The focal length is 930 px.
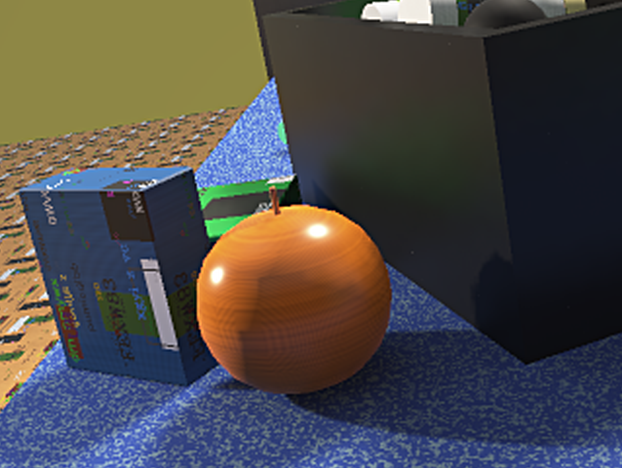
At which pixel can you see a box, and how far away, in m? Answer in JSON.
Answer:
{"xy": [123, 270], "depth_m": 0.371}

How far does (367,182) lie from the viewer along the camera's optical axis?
46.3cm

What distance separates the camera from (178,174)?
0.366 meters

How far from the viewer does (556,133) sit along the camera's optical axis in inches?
12.57

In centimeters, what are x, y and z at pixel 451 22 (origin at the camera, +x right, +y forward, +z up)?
(7.2, 47.0, 10.8)

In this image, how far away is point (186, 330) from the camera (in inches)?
14.67

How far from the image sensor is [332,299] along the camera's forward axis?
0.318m

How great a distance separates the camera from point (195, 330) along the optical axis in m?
0.377

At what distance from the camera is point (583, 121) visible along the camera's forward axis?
32.1cm

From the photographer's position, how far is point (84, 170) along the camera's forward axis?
1.324 ft

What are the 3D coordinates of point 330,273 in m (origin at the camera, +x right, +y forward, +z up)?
(0.007, 0.320, -0.014)

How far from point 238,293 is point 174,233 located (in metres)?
0.057
